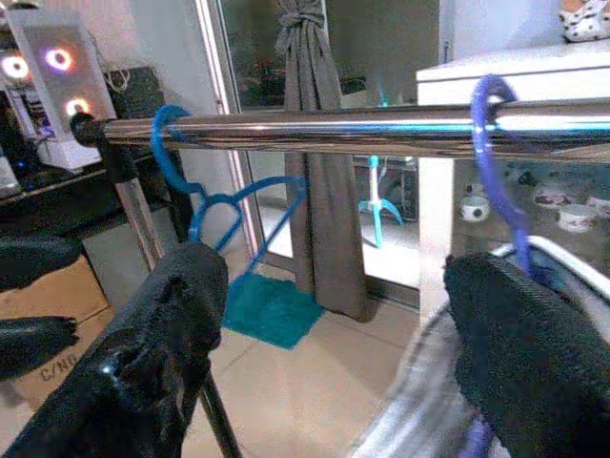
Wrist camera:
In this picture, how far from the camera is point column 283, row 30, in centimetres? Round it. 110 centimetres
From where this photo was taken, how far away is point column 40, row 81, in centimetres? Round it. 111 centimetres
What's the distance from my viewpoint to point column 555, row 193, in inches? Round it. 27 inches
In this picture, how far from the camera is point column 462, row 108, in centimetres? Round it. 16 centimetres
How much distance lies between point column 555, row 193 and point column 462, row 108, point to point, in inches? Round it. 27 inches
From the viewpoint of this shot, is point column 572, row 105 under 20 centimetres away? yep
